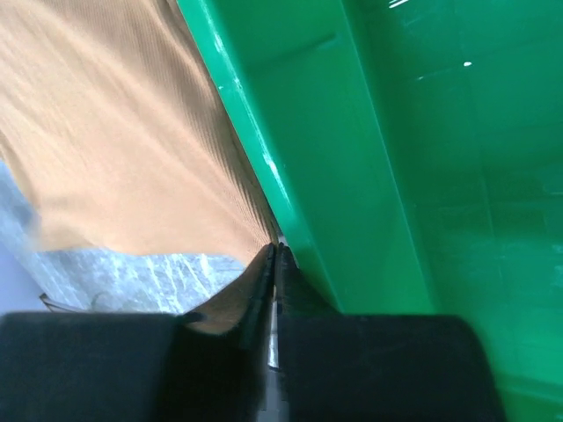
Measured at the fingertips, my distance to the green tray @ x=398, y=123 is 7 cm.
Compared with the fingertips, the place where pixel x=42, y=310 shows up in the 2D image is lower.
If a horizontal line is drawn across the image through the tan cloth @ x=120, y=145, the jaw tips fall below it.
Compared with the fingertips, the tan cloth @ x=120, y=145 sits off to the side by 11 cm left.
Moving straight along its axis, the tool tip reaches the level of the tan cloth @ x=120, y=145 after 11 cm.
